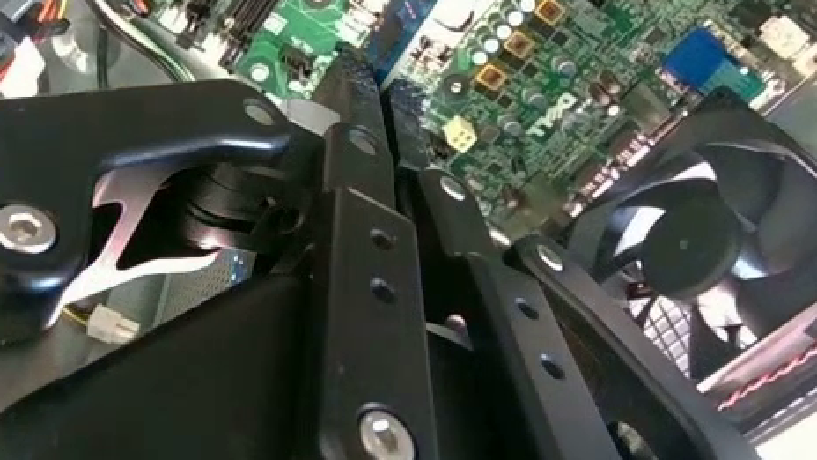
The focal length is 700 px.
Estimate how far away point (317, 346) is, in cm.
7.2
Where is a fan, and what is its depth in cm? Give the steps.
Location: (726, 224)
Edges: (659, 294), (806, 160)
Size in pixels = sqrt((806 - 659)^2 + (294 - 160)^2) = 199 px
Physical size: about 6.2 cm
Distance from the camera = focal length * physical size / size in pixels = 700 * 6.2 / 199 = 21.8 cm
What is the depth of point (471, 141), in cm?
32.2
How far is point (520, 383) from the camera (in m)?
0.078
